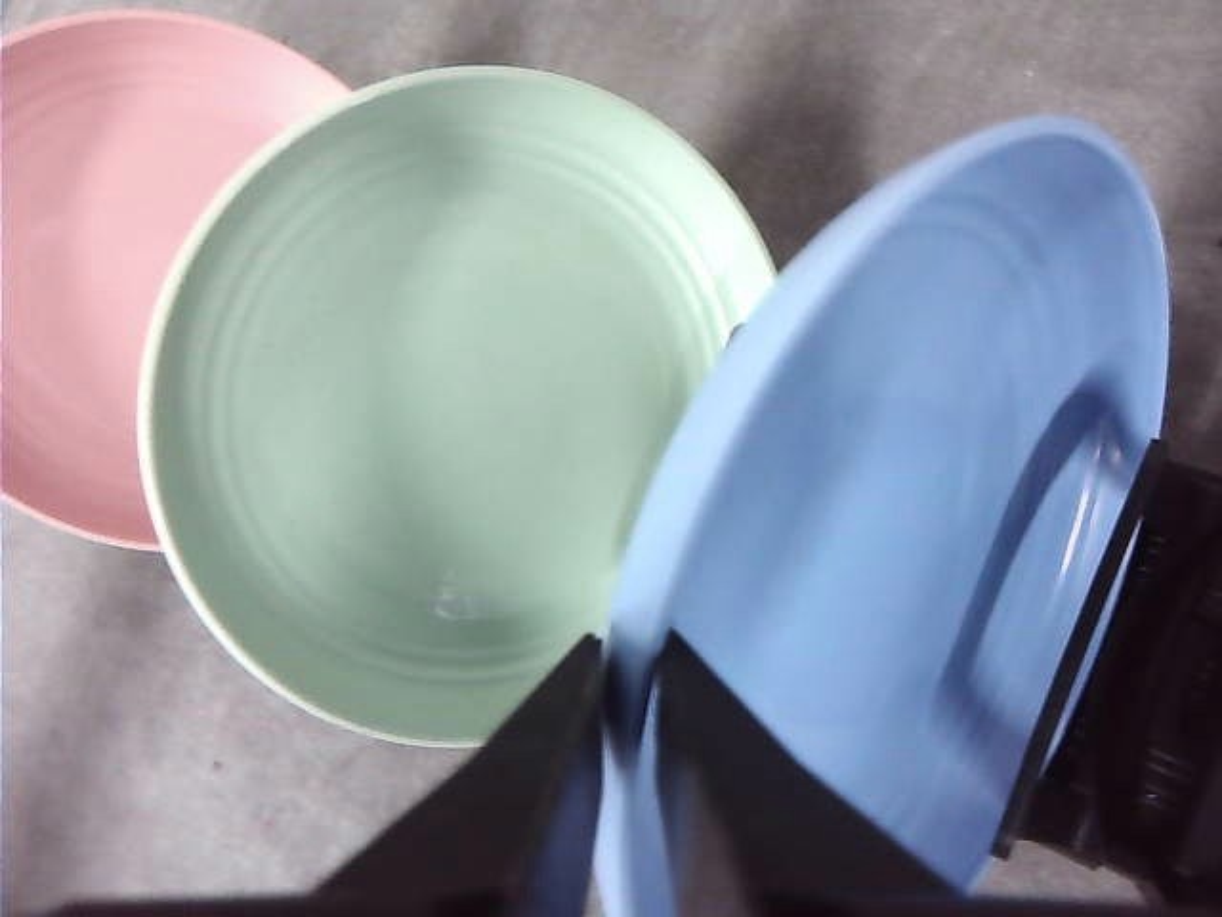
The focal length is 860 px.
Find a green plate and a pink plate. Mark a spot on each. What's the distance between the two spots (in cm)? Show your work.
Green plate: at (443, 323), depth ≈ 26.7 cm
Pink plate: at (138, 109), depth ≈ 33.3 cm
Gap across the image ≈ 16.0 cm
Depth gap = 33.3 - 26.7 = 6.6 cm
Straight-line distance = √(gap across the image² + depth gap²) = √(16.0² + 6.6²) = 17.3 cm
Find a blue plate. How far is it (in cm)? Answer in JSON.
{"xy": [888, 488], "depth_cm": 17.5}
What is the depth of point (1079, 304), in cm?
18.7
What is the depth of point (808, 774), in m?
0.08
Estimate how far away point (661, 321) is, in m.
0.29
